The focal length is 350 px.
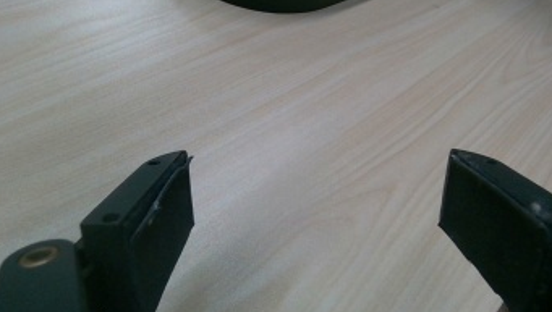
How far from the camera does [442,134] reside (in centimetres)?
20.2

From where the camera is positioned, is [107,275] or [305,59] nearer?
[107,275]

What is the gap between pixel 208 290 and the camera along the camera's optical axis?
0.14 metres

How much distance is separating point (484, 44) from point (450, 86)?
6.8cm

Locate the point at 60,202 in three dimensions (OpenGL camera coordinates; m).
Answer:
(-0.085, -0.019, -0.140)

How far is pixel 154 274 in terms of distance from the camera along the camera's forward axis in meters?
0.08

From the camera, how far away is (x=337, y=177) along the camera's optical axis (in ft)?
0.57

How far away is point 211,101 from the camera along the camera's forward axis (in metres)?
0.18

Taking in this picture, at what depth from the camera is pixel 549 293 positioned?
6.7 cm

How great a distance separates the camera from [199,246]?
0.469ft

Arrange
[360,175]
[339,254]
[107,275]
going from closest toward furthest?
1. [107,275]
2. [339,254]
3. [360,175]

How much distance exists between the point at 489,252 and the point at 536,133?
0.19 metres

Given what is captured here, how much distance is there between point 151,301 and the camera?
0.249ft

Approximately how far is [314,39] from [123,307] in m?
0.19

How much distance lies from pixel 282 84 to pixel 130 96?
0.08m

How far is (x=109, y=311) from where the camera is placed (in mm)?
70

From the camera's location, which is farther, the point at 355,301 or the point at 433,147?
the point at 433,147

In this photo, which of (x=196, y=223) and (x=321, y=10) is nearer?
(x=196, y=223)

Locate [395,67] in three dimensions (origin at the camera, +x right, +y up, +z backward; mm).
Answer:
(78, 58, -225)

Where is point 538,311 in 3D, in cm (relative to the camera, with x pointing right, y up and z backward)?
(5.2, -3.1, -6.9)

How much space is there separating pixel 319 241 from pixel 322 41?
131 mm

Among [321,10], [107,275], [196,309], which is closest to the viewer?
[107,275]

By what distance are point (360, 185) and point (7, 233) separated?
14.7 centimetres
